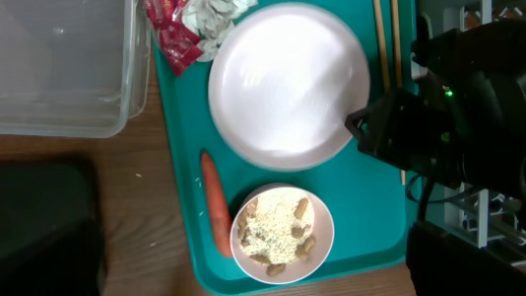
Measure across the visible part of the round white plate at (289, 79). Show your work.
True size ≈ 19.3 cm
Edges: (253, 163), (323, 10)
Apparent size = sqrt((323 - 253)^2 + (163 - 10)^2) = 168 px
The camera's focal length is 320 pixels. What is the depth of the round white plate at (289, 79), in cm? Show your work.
Depth = focal length * true size / apparent size = 320 * 19.3 / 168 = 36.8 cm
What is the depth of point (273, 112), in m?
0.382
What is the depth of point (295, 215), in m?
0.393
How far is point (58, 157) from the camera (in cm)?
36.5
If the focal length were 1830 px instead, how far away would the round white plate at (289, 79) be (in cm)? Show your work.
Depth = focal length * true size / apparent size = 1830 * 19.3 / 168 = 210.2 cm
